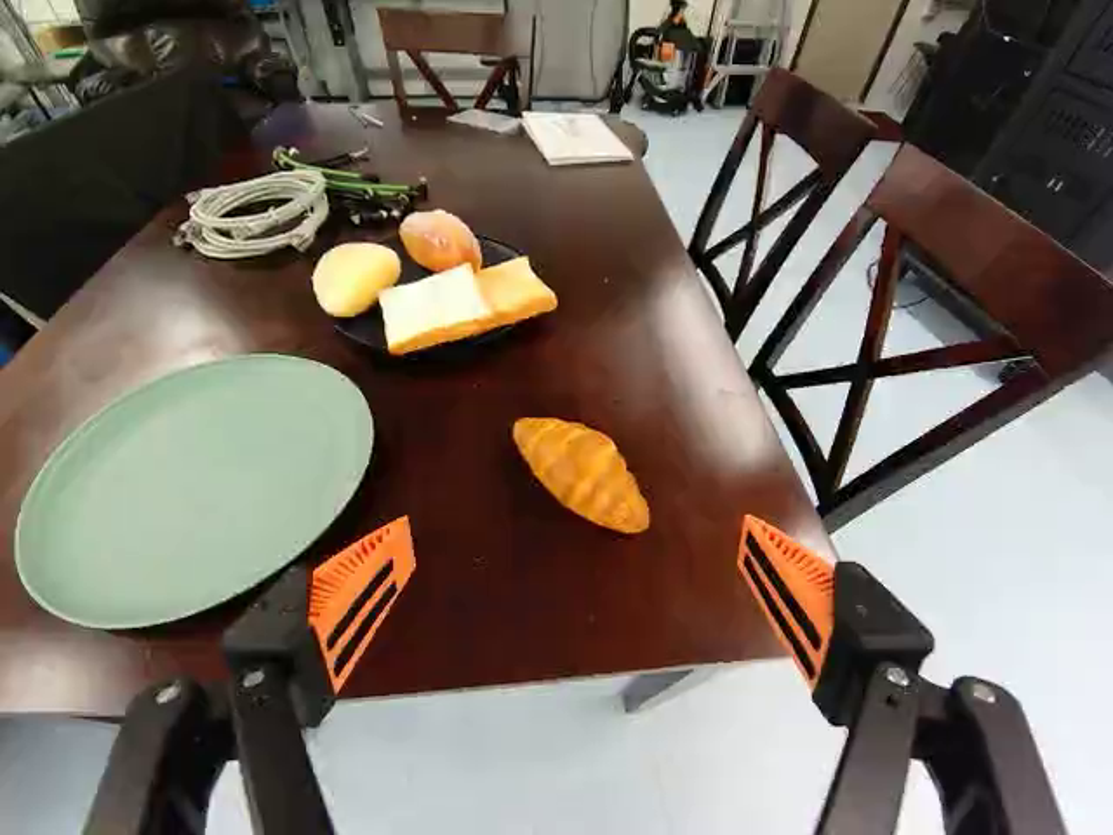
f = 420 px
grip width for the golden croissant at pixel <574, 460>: 6 centimetres
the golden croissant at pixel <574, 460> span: 13 centimetres
